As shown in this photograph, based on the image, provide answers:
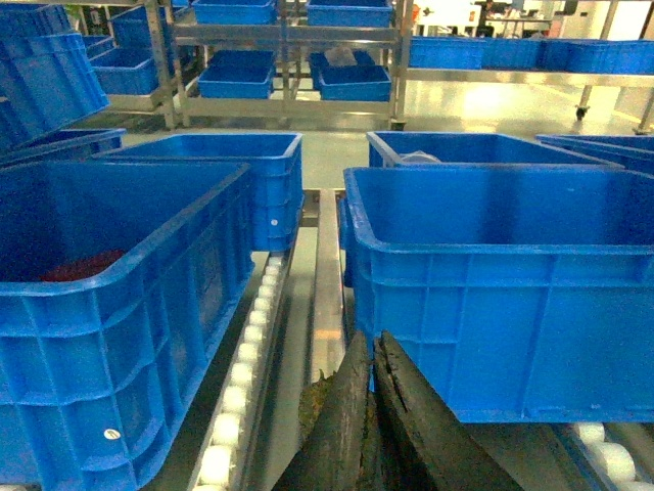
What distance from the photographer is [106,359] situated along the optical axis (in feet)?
0.820

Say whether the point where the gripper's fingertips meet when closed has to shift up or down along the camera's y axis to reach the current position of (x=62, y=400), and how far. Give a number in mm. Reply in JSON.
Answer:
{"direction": "down", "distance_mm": 68}

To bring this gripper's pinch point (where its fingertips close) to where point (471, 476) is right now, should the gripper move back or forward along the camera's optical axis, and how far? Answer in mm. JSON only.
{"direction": "back", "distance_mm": 38}

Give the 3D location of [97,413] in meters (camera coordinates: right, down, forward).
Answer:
(-0.156, 0.104, 0.266)

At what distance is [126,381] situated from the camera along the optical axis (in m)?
0.271

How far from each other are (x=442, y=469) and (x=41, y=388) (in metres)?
0.284

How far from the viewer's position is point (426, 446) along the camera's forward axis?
0.221 feet

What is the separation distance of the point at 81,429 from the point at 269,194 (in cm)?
47.1

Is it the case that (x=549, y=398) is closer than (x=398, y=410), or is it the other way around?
(x=398, y=410)

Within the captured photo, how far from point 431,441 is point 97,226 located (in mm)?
722

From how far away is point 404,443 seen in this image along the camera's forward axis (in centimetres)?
7.6

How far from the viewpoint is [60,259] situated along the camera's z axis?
65.1 cm

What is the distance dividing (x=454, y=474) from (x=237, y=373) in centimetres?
39.3

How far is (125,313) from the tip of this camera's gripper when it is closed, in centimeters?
21.2

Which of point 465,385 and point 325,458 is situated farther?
point 465,385

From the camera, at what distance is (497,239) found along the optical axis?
25.36 inches

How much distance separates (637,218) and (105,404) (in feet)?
2.213

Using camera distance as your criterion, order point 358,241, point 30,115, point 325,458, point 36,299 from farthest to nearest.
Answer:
point 30,115 → point 358,241 → point 36,299 → point 325,458

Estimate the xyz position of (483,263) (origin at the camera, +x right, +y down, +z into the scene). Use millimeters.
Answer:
(105, 7, 295)

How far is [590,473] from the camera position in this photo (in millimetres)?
335

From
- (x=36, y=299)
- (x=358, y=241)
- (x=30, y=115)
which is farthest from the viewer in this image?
(x=30, y=115)

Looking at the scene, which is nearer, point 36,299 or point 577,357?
point 36,299

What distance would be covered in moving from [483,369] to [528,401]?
0.055 m

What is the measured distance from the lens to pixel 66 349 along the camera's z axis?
244 mm

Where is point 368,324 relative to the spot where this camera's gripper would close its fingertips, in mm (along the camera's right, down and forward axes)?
(16, 34, 227)

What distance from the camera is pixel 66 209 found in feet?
2.124

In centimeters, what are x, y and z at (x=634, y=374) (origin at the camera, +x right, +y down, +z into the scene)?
(24.7, 10.1, 34.1)
